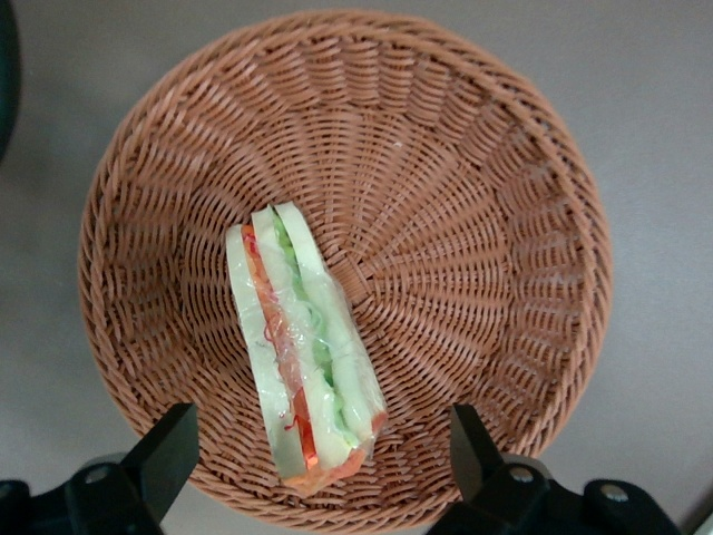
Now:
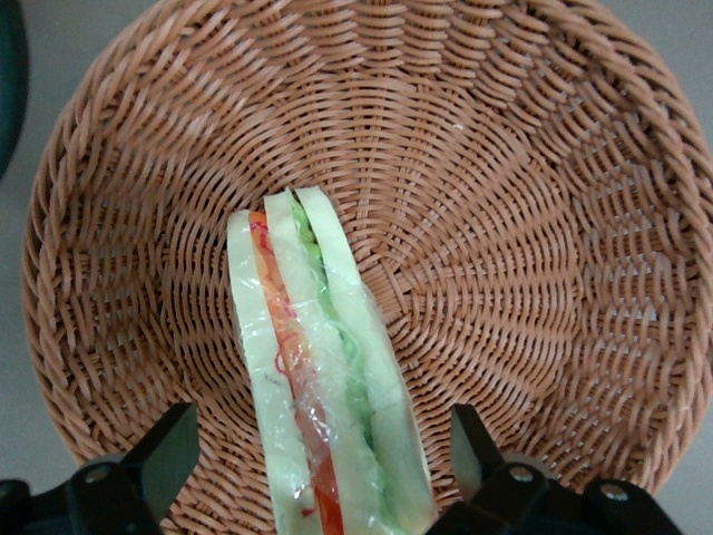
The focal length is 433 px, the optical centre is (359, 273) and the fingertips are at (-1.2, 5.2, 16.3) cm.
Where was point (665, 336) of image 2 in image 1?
[567, 294]
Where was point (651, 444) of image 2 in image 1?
[560, 378]
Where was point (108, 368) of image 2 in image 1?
[146, 353]
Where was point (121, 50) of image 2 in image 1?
[137, 116]
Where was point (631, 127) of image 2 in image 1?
[521, 137]
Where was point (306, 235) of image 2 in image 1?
[284, 240]
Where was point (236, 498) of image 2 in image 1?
[252, 449]
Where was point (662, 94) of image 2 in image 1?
[538, 113]
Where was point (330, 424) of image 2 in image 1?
[301, 371]
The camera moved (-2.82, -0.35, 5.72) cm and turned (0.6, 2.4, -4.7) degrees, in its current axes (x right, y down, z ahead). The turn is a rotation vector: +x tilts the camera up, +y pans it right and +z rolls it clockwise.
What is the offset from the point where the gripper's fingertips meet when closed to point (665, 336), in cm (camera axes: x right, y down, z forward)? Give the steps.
Same point in image 1: (567, 294)
Lens distortion: small
With the camera's turn undone = (567, 294) rotated by (-0.6, -2.4, 4.7) degrees = (543, 314)
Shift in x = 543 - 665 = -122 px
Pixels from centre = 543 - 359 = 184 px
Depth = (focal length · move right - pixels from centre · move ahead) / shift = (433 · (-2.82) - 184 · 5.72) / (-122) = (-1221.06 - 1052.48) / (-122) = -2273.54 / (-122) = 18.6 cm
Right of the camera ≈ 13.3 cm
Down from the camera ≈ 2.7 cm
Offset = (right, down, depth) - fingertips = (13.3, 2.7, 18.6) - (-1.2, 5.2, 16.3) = (14.5, -2.5, 2.3) cm
Is that point where the fingertips would close? no
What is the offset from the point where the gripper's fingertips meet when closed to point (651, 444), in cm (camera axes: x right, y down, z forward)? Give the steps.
Same point in image 1: (560, 378)
Lens distortion: small
With the camera's turn undone = (560, 378) rotated by (-0.6, -2.4, 4.7) degrees = (530, 396)
Shift in x = 530 - 651 = -121 px
Pixels from centre = 530 - 359 = 171 px
Depth = (focal length · move right - pixels from centre · move ahead) / shift = (433 · (-2.82) - 171 · 5.72) / (-121) = (-1221.06 - 978.12) / (-121) = -2199.18 / (-121) = 18.2 cm
Right of the camera = (x - centre x) · depth / focal length = (651 - 359) · 18.2 / 433 = 12.3 cm
Down from the camera = (y - centre y) · depth / focal length = (444 - 273) · 18.2 / 433 = 7.2 cm
Offset = (right, down, depth) - fingertips = (12.3, 7.2, 18.2) - (-1.2, 5.2, 16.3) = (13.5, 2.0, 1.9) cm
Is that point where the fingertips would close? no
